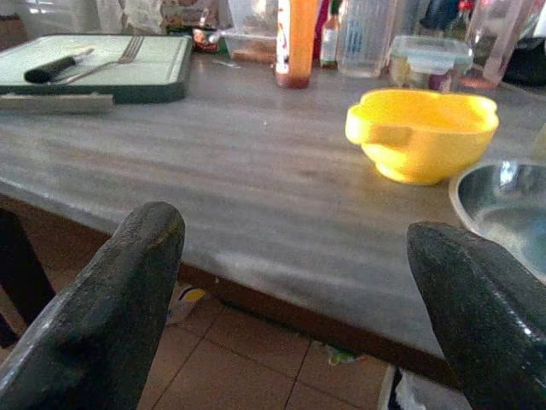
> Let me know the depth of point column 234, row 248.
about 22.0 cm
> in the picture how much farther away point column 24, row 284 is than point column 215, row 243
about 35.6 cm
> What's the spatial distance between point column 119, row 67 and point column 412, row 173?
about 42.8 cm
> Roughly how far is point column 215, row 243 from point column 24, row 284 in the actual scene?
about 53.3 cm
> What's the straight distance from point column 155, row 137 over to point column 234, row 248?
about 18.6 cm
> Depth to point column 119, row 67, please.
about 48.7 cm
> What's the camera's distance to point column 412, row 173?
about 27.1 cm
